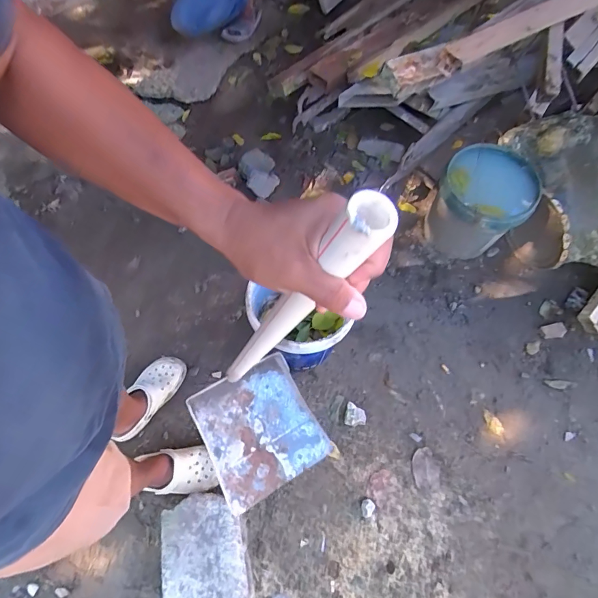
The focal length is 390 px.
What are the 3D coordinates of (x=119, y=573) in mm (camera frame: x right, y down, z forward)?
(-469, 719, 1019)

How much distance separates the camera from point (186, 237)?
1405mm

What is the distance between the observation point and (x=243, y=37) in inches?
68.91

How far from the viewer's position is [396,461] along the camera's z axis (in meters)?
1.151

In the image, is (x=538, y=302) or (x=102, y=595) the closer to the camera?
(x=102, y=595)

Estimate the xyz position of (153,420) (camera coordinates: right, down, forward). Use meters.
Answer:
(-0.442, 0.367, 1.181)

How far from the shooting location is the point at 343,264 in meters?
0.266

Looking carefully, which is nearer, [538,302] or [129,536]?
[129,536]

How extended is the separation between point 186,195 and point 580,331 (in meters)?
1.504

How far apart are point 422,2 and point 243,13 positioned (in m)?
0.769

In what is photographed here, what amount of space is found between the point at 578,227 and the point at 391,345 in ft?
2.451

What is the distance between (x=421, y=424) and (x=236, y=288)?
740mm

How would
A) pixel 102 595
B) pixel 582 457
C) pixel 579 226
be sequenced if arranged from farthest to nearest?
pixel 579 226 > pixel 582 457 > pixel 102 595

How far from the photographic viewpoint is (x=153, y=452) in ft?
3.788

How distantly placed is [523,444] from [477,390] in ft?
0.657

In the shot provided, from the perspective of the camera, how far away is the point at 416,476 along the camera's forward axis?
1.135 meters

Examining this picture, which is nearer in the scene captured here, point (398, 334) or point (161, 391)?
point (161, 391)

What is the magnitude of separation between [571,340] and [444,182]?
70.2 centimetres

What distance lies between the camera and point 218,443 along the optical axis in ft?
2.993

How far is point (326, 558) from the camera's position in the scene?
1.044 m

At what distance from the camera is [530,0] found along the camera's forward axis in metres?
1.301

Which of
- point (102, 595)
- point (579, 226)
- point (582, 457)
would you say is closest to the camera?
point (102, 595)

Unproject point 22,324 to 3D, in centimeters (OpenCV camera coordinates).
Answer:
(-18.5, 1.7, 26.1)
